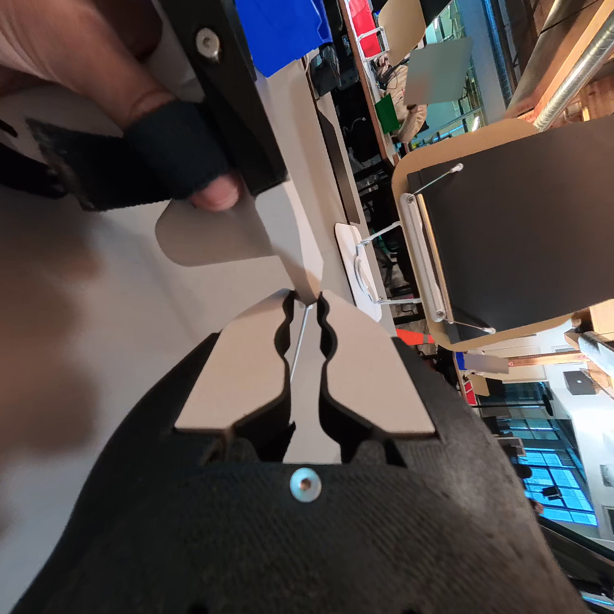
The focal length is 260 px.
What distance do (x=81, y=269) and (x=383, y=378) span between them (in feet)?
0.54

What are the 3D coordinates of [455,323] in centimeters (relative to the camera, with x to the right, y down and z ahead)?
(24.4, 2.7, 42.4)

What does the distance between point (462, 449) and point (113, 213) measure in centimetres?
20.8

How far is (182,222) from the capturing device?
100 mm

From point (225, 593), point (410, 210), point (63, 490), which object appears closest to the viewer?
point (225, 593)

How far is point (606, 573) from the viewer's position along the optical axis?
679 mm

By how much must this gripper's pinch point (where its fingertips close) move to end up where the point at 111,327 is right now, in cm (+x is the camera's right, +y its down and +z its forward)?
(-11.1, 1.9, 0.1)

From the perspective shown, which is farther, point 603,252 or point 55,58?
point 603,252

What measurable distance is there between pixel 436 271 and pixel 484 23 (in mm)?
7328

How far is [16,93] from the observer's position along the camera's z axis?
9.6 centimetres

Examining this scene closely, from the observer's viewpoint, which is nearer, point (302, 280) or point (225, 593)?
point (225, 593)

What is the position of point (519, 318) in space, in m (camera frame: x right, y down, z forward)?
(0.343, 0.018, 0.417)

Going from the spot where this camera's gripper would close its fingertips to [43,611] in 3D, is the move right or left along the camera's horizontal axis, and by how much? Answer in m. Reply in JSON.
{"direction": "left", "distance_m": 0.039}

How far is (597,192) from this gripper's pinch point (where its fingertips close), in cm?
56.4

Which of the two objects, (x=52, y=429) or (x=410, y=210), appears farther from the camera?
(x=410, y=210)

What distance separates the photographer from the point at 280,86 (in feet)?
1.40

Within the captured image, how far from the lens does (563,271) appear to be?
412 mm

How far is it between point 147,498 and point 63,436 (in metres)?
0.11

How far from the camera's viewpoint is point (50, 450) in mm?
116

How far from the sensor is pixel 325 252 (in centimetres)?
43.4

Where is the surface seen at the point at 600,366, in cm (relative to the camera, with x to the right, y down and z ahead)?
(472.9, 95.1, 415.2)

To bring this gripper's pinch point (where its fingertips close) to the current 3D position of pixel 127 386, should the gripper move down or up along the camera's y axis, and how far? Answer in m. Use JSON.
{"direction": "down", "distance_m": 0.052}

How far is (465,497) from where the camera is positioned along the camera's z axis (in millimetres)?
52

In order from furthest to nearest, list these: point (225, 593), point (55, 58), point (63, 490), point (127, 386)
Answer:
point (127, 386) → point (63, 490) → point (55, 58) → point (225, 593)

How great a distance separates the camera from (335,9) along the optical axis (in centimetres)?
52.8

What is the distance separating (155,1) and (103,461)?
122 mm

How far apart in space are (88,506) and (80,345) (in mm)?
113
